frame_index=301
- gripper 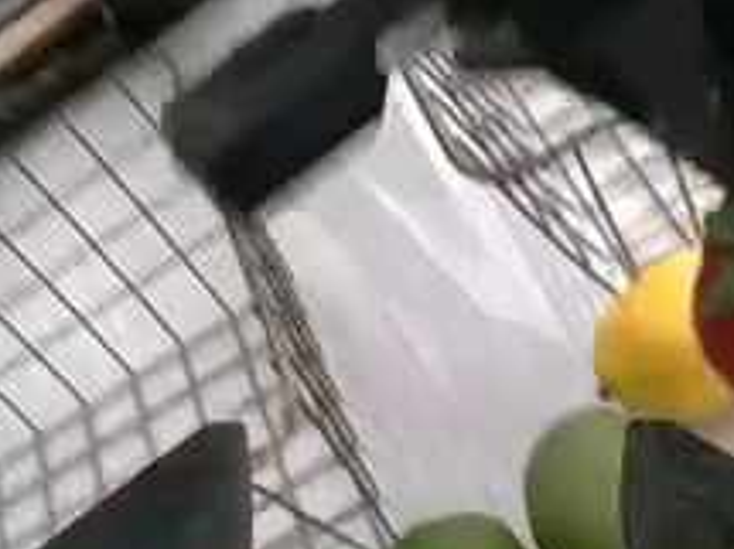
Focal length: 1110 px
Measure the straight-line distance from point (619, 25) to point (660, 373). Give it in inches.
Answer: About 7.8 inches apart.
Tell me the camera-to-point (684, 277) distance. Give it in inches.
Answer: 14.8 inches or so.
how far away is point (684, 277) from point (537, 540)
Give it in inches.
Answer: Roughly 4.0 inches in a straight line.
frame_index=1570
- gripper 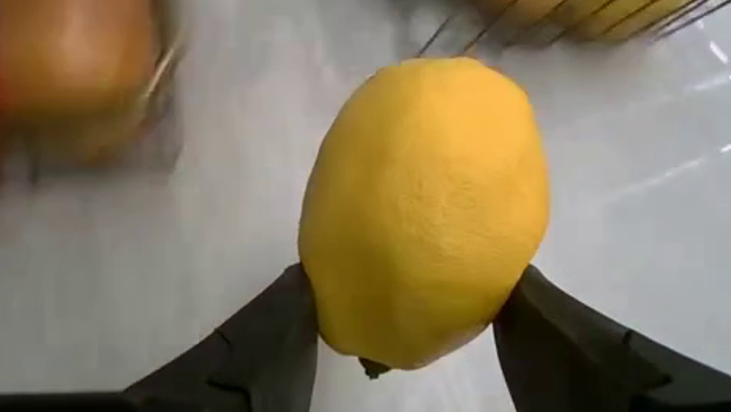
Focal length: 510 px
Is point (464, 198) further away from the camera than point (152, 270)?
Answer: no
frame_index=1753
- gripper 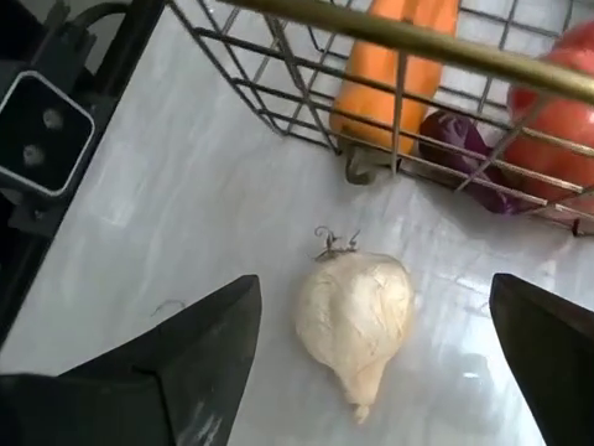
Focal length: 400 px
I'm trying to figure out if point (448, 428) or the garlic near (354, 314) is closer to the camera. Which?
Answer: The garlic near (354, 314), it seems.
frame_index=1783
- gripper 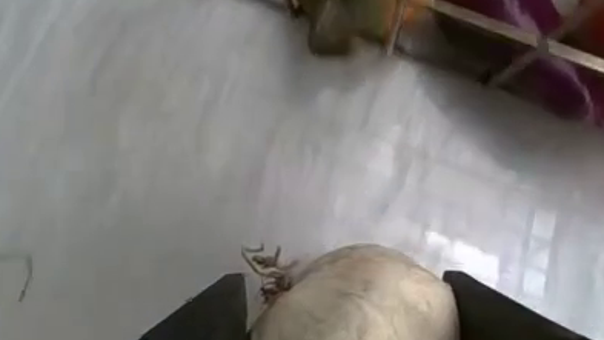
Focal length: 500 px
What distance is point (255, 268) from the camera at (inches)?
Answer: I'd say 5.1 inches.
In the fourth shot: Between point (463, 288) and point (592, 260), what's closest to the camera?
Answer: The closer one is point (463, 288).
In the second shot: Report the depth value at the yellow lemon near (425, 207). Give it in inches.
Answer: 3.3 inches.
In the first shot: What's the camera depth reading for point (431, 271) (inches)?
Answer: Depth: 19.4 inches.
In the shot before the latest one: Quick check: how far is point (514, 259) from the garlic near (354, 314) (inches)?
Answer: Close to 3.5 inches.
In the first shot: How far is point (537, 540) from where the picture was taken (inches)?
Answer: That's 14.4 inches.
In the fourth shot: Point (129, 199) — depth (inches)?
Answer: It's about 5.4 inches away.
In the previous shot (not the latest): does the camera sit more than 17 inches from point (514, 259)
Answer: no
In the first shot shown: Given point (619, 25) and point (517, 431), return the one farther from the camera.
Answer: Point (517, 431) lies farther out.
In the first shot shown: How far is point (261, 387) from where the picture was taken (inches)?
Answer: 19.5 inches.
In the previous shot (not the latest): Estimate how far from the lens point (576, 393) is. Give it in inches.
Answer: Roughly 2.7 inches from the viewpoint.
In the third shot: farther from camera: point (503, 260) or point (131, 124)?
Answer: Point (131, 124), I'd say.
